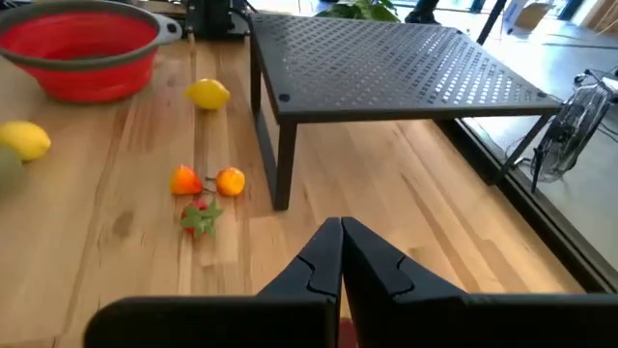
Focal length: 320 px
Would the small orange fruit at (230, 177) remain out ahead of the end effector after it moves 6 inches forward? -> yes
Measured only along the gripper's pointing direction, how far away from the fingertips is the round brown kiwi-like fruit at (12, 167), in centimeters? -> 20.0 centimeters or so.
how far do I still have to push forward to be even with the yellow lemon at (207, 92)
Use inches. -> Estimated 13.9 inches.
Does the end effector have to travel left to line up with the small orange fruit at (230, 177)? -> yes
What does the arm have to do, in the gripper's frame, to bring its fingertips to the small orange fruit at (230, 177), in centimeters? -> Go 10.4 centimeters left, 6.8 centimeters down and 22.7 centimeters forward.
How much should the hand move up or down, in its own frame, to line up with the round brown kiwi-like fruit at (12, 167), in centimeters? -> It's 4.8 centimeters down in the gripper's frame.
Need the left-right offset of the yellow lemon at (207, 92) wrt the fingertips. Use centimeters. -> Around 16.1 centimeters left.
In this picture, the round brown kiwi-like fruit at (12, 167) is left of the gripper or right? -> Left, as far as I can tell.
